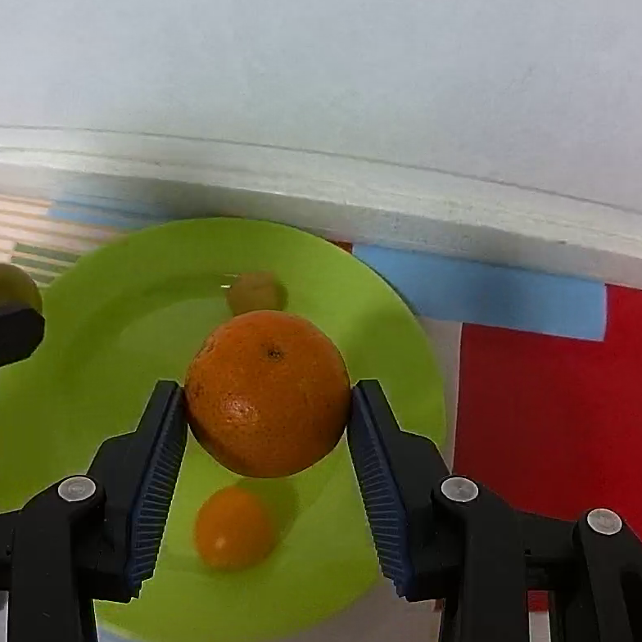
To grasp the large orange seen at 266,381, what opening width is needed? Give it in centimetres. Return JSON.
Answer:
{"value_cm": 3.8}
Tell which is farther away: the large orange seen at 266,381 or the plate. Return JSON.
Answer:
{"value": "plate"}
